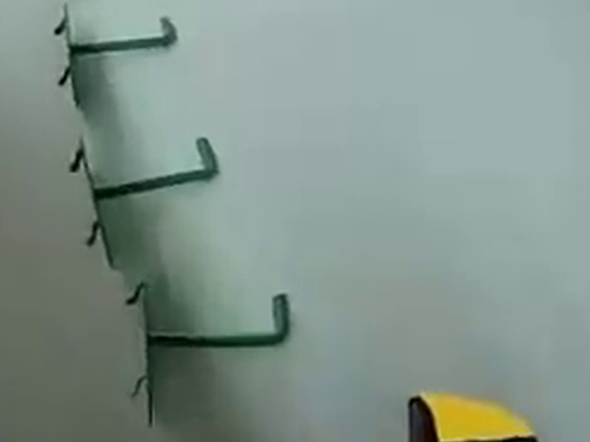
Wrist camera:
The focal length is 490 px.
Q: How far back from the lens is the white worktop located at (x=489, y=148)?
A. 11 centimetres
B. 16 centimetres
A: B
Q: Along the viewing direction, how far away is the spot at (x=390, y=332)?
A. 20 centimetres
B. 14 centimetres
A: B
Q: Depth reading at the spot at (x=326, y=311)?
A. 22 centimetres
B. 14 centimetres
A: B
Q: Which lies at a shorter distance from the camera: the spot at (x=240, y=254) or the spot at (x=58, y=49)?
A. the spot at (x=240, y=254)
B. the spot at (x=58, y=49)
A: A
